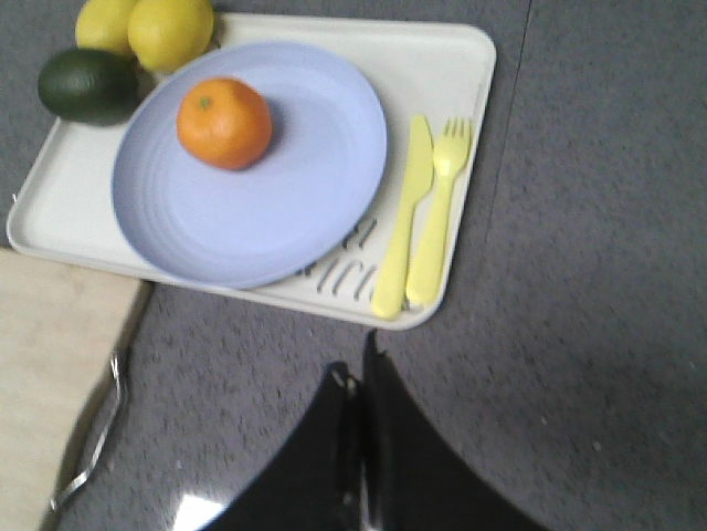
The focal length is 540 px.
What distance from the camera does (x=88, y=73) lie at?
0.442m

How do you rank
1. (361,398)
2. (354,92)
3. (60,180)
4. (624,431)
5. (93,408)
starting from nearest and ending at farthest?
(361,398) < (624,431) < (93,408) < (354,92) < (60,180)

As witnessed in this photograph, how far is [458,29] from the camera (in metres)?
0.443

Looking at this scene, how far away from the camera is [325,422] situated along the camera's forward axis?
8.7cm

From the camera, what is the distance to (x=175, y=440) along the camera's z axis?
38.0 cm

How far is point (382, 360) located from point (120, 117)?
0.450 metres

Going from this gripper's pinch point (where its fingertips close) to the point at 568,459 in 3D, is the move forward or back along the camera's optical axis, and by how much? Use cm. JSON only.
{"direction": "forward", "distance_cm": 21.4}

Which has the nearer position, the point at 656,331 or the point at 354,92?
the point at 656,331

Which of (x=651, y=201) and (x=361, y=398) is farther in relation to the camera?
(x=651, y=201)

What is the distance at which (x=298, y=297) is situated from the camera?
395 mm

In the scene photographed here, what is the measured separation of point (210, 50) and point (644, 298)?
16.19 inches

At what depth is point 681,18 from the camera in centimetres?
42.3

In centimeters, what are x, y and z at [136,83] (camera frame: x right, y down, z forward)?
(-18.6, -14.7, 47.7)

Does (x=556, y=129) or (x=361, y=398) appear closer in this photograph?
(x=361, y=398)

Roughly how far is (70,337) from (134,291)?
0.187 ft

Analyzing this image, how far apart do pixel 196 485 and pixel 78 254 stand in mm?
209

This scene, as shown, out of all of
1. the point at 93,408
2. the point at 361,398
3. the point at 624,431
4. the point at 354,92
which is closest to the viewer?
the point at 361,398

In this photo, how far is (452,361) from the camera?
0.364m

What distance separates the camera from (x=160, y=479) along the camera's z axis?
1.225ft

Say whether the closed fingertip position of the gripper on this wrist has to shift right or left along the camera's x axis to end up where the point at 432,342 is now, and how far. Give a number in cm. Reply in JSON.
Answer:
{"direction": "right", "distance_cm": 5.3}

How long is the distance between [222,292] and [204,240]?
50 mm

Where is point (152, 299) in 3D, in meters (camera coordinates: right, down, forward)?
(-0.153, 0.036, 0.423)

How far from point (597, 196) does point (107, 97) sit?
39.2cm

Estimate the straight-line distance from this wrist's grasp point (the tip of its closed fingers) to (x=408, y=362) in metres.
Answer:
0.259

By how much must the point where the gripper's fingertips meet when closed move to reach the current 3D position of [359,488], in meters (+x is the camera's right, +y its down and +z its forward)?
(-0.001, 0.009, -0.022)

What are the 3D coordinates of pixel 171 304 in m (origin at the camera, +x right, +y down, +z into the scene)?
(-0.137, 0.040, 0.419)

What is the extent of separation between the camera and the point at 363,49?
0.468m
